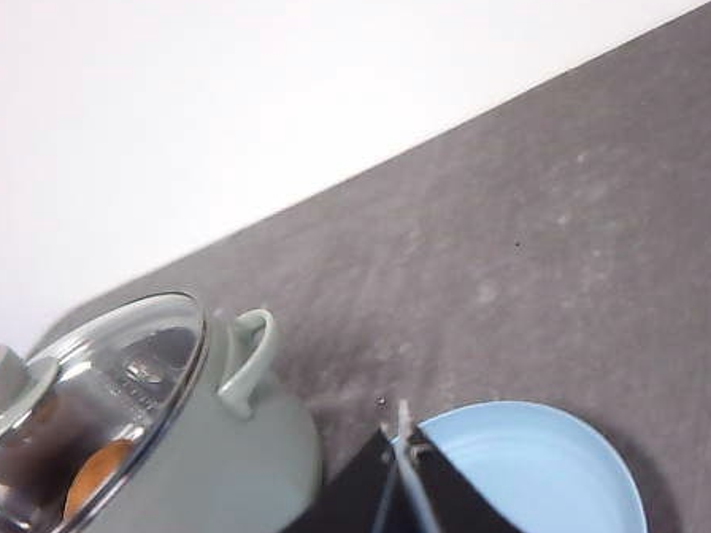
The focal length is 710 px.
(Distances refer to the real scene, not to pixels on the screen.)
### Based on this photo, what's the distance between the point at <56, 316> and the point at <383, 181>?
66.0 cm

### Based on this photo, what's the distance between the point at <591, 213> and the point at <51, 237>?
83.1 cm

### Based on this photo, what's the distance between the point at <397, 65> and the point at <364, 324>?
33.6 cm

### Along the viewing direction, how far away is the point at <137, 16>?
Looks like 83.7 cm.

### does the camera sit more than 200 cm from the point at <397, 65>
no

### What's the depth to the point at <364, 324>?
It's 60.5 cm away.

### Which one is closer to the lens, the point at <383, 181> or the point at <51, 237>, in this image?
It looks like the point at <383, 181> is nearer.

